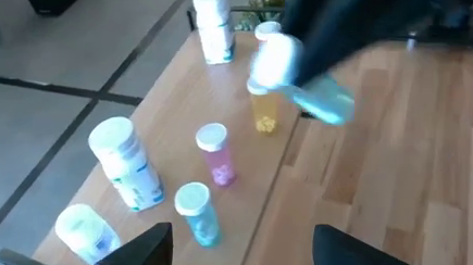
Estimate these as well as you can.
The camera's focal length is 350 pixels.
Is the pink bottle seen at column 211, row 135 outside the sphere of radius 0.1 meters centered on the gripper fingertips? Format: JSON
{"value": true}
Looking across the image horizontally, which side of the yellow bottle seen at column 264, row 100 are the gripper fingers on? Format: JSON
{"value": "left"}
